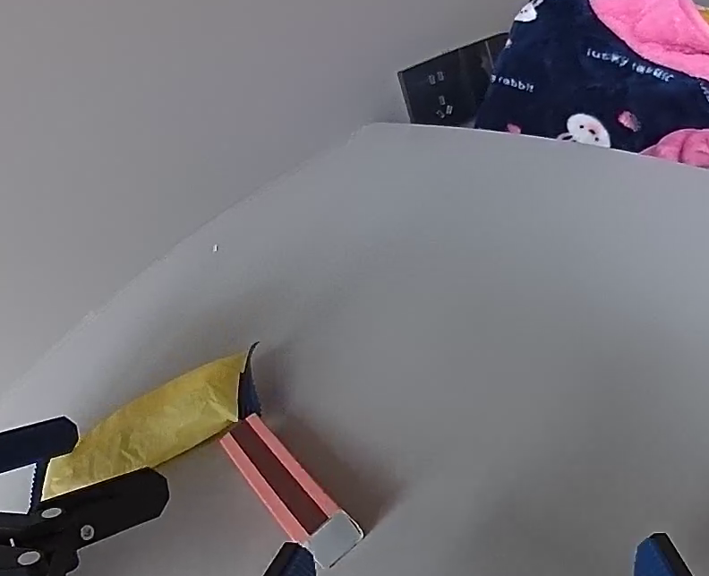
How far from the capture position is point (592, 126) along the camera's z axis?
0.455 m

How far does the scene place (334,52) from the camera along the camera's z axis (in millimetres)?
482

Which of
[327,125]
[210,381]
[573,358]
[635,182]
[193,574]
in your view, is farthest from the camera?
[327,125]

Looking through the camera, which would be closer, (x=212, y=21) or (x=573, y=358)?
(x=573, y=358)

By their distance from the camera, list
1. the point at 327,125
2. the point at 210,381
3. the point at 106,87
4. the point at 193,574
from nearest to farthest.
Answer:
the point at 193,574
the point at 210,381
the point at 106,87
the point at 327,125

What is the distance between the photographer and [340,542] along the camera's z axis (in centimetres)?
16.1

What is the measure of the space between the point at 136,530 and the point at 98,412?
10.5 centimetres

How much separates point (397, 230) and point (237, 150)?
0.663 ft

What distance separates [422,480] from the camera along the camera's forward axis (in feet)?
0.585

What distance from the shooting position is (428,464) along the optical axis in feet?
0.600

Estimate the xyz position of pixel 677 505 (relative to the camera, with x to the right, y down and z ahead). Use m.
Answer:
(0.097, 0.063, 0.135)

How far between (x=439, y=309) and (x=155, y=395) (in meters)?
0.137

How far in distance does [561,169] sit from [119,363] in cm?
30.3

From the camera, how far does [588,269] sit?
241 millimetres

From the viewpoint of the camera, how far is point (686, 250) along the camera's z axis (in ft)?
0.755

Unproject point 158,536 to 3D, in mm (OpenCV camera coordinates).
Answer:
(-86, 95, 200)

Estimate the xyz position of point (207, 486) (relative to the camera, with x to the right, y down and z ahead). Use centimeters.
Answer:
(-6.4, 7.8, 21.2)

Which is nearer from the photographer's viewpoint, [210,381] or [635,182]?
[210,381]

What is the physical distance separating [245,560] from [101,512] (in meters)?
0.055

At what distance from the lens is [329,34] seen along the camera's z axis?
47.3cm

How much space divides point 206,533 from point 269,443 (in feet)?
0.152

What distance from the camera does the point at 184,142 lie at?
1.398ft

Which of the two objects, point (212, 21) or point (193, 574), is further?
point (212, 21)
